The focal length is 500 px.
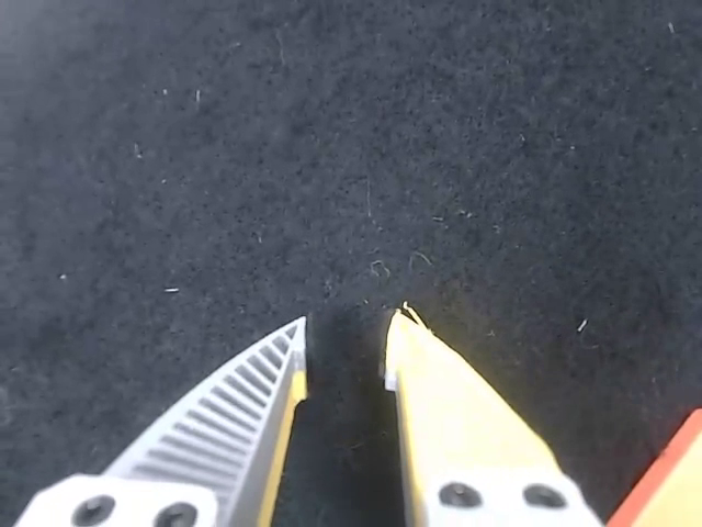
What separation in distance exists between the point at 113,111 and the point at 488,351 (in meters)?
0.120

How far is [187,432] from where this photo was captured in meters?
0.089

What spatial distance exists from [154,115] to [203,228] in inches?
1.27

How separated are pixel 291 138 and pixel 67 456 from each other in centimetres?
10.1

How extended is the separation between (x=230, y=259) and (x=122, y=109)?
0.048 metres

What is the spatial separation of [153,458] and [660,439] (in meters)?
0.140

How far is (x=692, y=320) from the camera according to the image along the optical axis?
0.147m

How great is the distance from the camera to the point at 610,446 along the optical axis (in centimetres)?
14.4

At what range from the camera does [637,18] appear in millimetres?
147

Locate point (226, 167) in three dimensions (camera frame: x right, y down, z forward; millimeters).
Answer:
(-30, -24, 134)

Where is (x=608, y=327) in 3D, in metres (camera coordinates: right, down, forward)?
(0.077, 0.020, 0.144)

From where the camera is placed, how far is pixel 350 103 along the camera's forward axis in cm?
13.7

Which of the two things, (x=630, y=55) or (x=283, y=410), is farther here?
(x=630, y=55)

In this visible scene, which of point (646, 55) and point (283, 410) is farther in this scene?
point (646, 55)

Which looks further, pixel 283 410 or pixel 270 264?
pixel 270 264

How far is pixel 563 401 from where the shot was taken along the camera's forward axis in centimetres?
14.2

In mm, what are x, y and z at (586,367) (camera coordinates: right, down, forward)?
(70, 31, 143)

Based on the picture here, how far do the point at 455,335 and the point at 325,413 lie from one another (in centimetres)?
4.2

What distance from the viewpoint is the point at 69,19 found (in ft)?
0.428

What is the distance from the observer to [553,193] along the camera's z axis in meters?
0.143

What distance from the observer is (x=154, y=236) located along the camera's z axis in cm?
13.2
